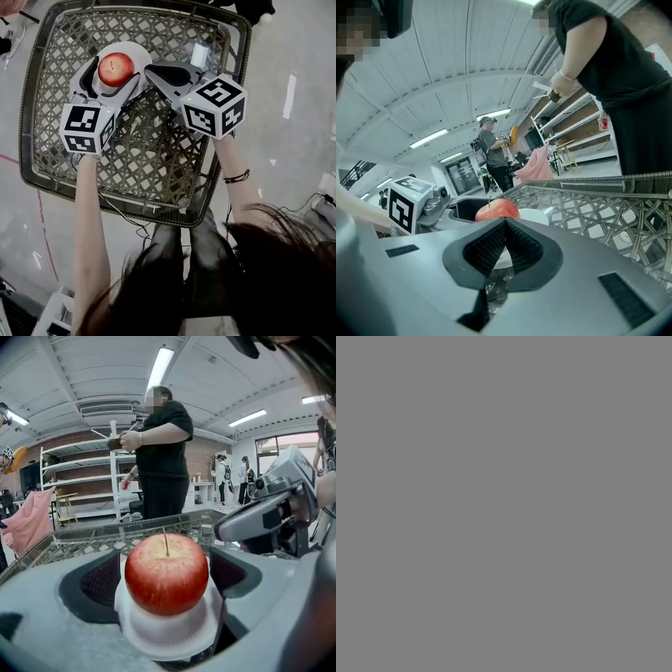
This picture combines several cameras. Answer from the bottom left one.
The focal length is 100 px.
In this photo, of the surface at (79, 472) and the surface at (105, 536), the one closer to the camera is the surface at (105, 536).
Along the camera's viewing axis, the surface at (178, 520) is 0.35 metres out.
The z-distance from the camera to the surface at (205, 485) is 3.39 metres.
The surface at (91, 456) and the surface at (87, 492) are 1.08 metres apart.
